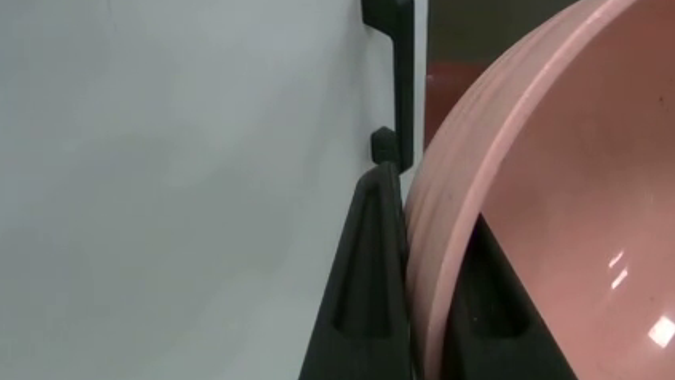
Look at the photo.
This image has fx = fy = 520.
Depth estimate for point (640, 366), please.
It's about 14.0cm away.
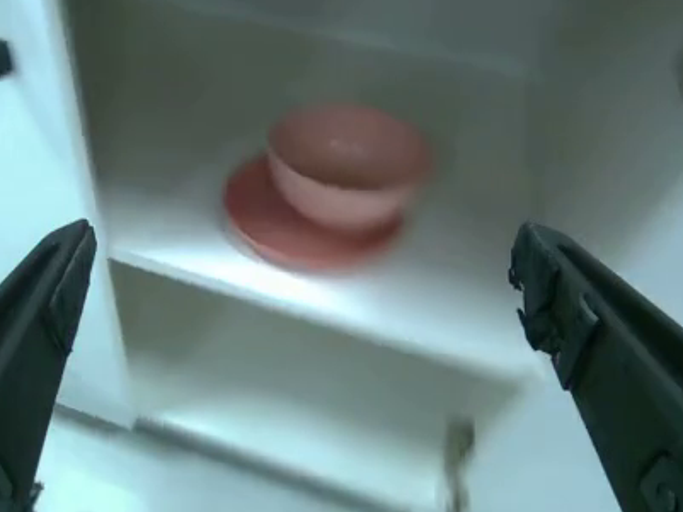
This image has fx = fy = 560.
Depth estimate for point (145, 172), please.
It's about 52.7cm away.
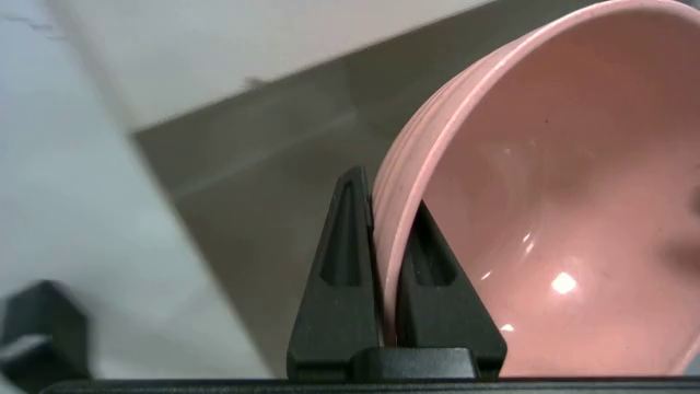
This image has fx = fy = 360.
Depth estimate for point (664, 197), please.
It's about 14.8cm away.
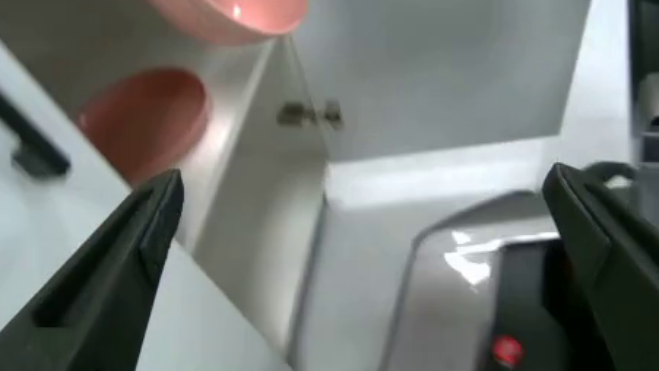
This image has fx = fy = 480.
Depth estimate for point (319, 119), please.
It's about 75.5cm away.
